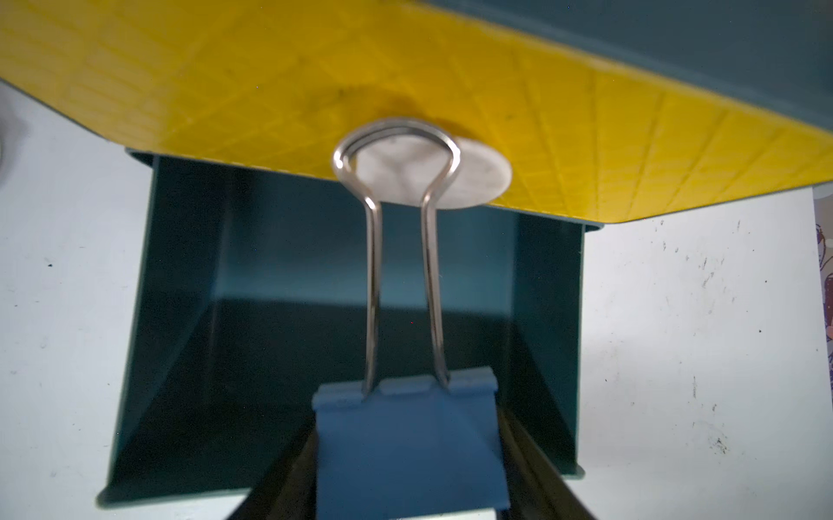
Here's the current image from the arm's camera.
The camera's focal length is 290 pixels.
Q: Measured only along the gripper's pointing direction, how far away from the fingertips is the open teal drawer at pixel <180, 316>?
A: About 4.1 cm, forward only.
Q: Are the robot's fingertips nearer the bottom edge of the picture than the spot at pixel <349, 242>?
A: Yes.
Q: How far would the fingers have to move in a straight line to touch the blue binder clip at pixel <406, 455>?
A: That's about 2.1 cm.
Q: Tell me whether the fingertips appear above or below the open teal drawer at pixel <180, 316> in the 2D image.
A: In the 2D image, the fingertips are below the open teal drawer at pixel <180, 316>.
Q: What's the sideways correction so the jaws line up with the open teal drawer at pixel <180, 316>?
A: 10.1 cm to the left, more or less.
